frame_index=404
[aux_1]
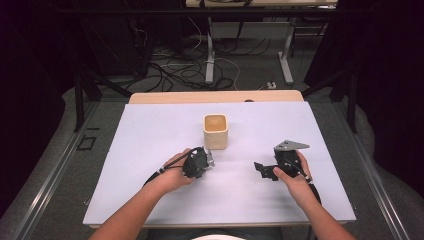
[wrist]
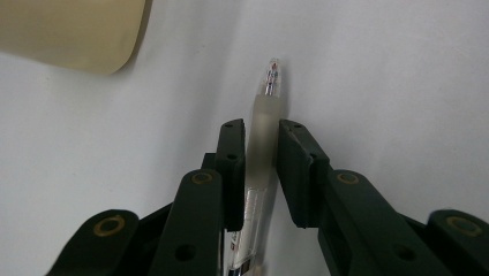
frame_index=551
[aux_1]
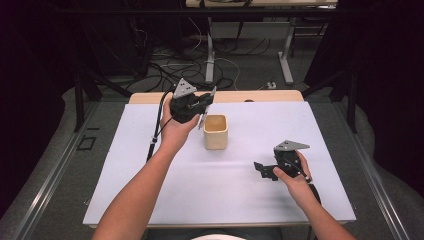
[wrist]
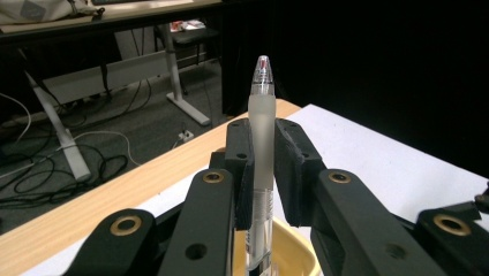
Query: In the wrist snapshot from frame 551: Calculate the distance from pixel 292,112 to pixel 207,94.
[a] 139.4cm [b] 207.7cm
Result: a
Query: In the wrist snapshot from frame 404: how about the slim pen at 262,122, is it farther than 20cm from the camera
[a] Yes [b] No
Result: b
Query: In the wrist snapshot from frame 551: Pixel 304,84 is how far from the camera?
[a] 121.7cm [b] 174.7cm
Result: a
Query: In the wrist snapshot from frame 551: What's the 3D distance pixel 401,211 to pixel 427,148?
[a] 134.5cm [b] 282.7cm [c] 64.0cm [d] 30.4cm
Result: c
